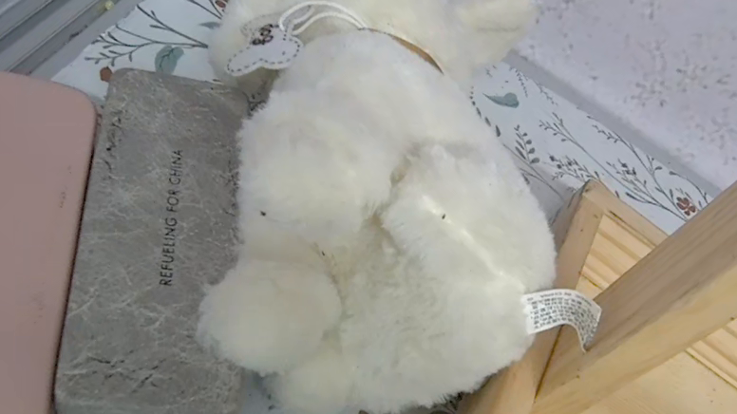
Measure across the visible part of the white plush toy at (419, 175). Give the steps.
Physical size: about 10.1 cm
Edge pixels: (240, 169), (523, 180)
Size in the image = sqrt((523 - 240)^2 + (180 - 169)^2) = 283 px
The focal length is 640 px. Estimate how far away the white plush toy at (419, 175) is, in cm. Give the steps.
Distance = focal length * physical size / size in the image = 640 * 10.1 / 283 = 22.8 cm
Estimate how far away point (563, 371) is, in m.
0.26
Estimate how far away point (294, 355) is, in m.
0.25
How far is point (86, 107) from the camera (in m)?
0.28
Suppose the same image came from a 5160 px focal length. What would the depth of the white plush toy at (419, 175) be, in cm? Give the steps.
Distance = focal length * physical size / size in the image = 5160 * 10.1 / 283 = 184.2 cm
